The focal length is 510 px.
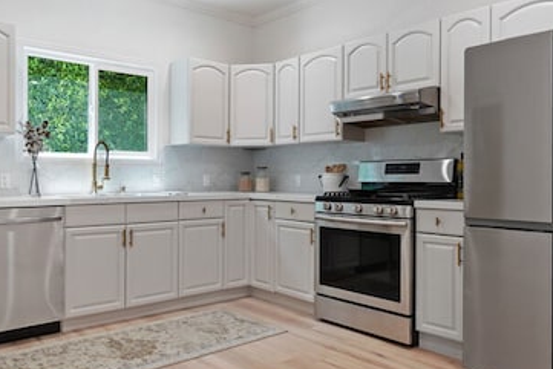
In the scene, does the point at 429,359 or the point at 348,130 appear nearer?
the point at 429,359

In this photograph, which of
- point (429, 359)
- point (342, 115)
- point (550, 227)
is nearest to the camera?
point (550, 227)

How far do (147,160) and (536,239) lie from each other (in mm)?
3045

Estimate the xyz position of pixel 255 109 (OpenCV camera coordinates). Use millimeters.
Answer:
(-213, -698, 4725)

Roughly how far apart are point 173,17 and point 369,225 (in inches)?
106

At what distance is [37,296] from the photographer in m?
3.16

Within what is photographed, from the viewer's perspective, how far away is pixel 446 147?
391 centimetres

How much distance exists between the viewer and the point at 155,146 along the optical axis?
457 cm

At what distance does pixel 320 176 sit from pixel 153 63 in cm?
182

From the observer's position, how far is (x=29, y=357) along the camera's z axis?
284 cm

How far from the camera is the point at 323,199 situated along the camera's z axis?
12.7 ft

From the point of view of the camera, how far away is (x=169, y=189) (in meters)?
4.69

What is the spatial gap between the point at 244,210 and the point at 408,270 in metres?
1.55

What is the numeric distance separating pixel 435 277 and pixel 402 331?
419 mm

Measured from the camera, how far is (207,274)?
4171mm

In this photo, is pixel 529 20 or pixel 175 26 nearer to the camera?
pixel 529 20

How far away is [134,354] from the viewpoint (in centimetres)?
301

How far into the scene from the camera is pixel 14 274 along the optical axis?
3046mm

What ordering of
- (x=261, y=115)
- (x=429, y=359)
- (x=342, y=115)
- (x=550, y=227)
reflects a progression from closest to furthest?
(x=550, y=227) → (x=429, y=359) → (x=342, y=115) → (x=261, y=115)

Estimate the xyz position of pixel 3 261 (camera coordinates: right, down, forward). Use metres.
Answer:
(-1.71, 0.48, 2.99)

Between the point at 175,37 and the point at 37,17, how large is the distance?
1343mm

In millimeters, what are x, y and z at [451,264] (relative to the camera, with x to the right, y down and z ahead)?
(1033, 479, 3275)

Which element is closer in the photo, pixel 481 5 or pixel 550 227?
pixel 550 227
